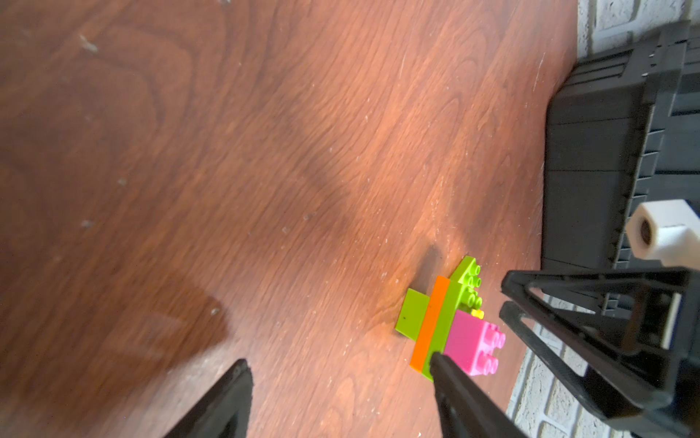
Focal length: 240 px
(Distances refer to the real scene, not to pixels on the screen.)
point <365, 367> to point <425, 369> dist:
4 cm
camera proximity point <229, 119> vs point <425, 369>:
point <229, 119>
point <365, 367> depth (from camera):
17 cm
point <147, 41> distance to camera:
8 cm
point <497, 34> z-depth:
22 cm
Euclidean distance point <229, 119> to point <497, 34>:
25 cm
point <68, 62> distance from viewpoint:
7 cm
